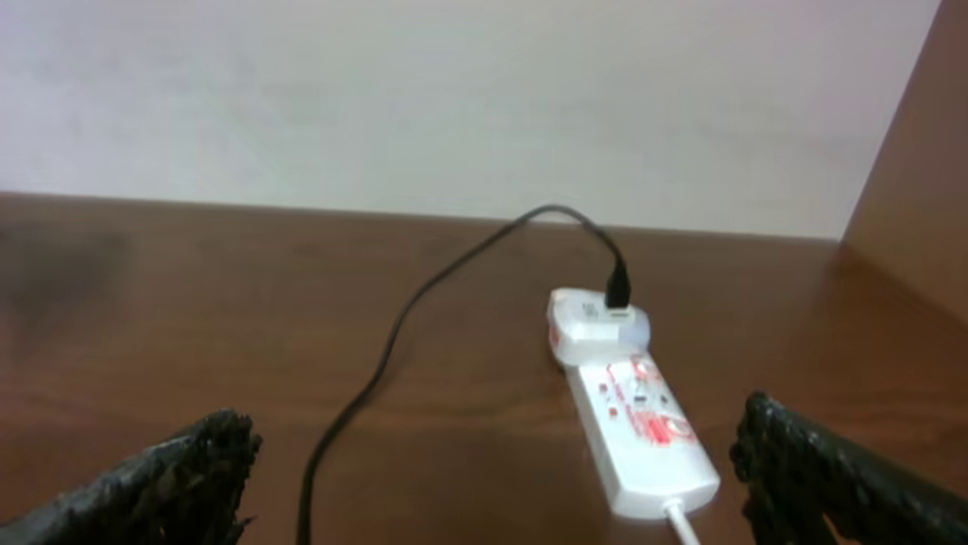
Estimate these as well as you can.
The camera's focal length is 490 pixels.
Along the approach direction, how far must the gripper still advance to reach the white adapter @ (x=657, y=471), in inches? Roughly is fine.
About 5in

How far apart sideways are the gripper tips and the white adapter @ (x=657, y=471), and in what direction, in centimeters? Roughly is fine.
10cm right

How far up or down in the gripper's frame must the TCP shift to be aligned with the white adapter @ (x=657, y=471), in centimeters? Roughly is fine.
15cm down

